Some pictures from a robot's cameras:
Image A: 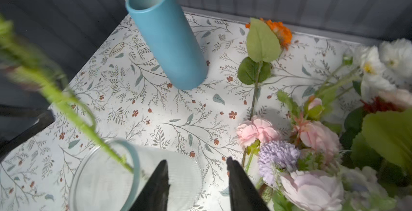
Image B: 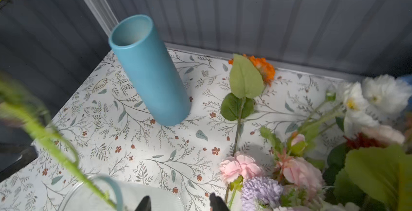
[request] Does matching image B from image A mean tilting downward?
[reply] no
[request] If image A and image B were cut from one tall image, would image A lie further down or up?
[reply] down
